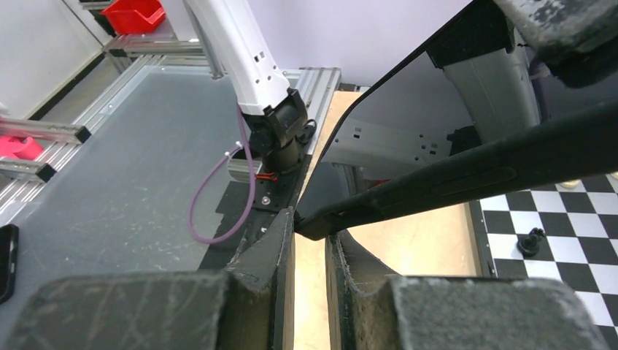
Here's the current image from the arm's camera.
Estimate, in the real 3D scene, the distance from pixel (64,58) to pixel (460,265). Report lengths in inches. Format: JSON Answer: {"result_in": 120.4}
Pixel (273,233) is how far from the camera? Report lengths in inches. Format: JSON Answer: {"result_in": 4.4}
If I'm looking through this camera, how far away is pixel (410,203)? Report lengths in inches. Format: JSON Answer: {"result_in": 3.2}
